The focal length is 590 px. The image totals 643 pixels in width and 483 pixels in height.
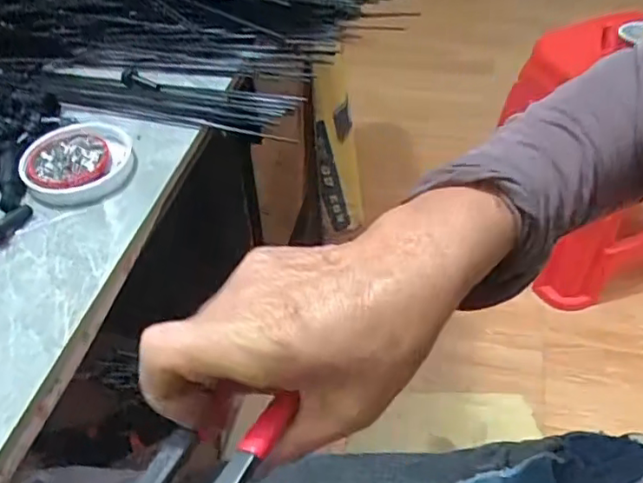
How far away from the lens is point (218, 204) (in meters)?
0.950

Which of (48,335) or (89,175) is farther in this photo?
(89,175)

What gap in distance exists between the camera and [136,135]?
53.5 centimetres

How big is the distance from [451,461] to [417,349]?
1.062ft

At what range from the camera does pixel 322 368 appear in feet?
0.733

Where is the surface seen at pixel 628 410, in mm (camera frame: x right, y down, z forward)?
(614, 338, 1189)

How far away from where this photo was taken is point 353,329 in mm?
227

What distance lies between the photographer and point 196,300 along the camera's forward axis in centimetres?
116.3

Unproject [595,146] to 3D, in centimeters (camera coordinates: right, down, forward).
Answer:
(14.2, -4.9, 30.8)

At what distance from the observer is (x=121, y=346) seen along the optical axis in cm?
123.9

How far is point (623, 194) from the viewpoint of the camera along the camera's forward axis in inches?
12.98

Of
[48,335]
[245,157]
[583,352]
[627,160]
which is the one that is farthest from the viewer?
[583,352]

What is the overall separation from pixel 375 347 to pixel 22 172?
38.8 centimetres

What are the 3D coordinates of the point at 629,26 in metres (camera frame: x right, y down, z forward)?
(0.571, -0.398, 1.104)

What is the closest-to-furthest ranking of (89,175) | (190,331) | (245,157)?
1. (190,331)
2. (89,175)
3. (245,157)

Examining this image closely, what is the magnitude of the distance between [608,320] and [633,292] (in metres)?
0.119

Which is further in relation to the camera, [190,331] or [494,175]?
[494,175]

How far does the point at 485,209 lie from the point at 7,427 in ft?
0.966

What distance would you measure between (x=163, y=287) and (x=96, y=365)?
236 mm

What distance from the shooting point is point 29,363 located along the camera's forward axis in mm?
374

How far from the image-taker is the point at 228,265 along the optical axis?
1.064m

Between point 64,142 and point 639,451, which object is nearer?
point 639,451

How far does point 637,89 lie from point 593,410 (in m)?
1.048
